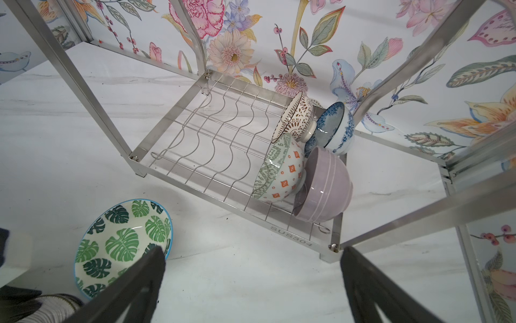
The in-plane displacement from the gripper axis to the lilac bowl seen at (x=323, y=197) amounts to 10 centimeters right and 7 centimeters down.
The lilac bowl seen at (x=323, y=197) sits 17 centimeters from the gripper's fingertips.
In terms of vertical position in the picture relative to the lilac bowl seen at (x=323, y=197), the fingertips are further down.
